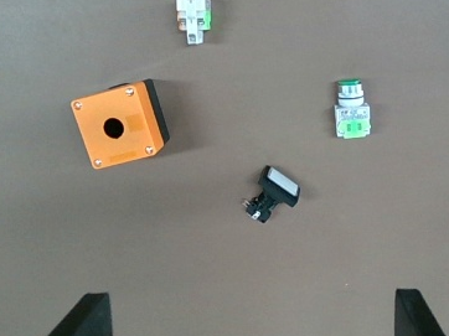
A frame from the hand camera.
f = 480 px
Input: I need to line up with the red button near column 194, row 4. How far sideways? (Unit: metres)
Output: Should be 0.087 metres left.
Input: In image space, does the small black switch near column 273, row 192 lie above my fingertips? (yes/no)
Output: Yes.
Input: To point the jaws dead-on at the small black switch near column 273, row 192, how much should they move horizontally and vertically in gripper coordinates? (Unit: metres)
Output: Go 0.005 metres left and 0.054 metres down.
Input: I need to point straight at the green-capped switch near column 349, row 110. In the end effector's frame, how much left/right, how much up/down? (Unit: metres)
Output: Move 0.079 metres right and 0.040 metres up.
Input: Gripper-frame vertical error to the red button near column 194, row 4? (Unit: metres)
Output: Move 0.154 metres up.
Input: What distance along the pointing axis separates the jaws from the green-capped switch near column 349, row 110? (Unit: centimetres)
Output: Looks like 37.5 centimetres.
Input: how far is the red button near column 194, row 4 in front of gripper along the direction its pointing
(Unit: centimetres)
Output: 35.4 centimetres forward.
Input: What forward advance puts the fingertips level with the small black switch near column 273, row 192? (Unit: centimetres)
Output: 38.2 centimetres along the approach axis.
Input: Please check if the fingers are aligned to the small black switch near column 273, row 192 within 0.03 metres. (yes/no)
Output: no
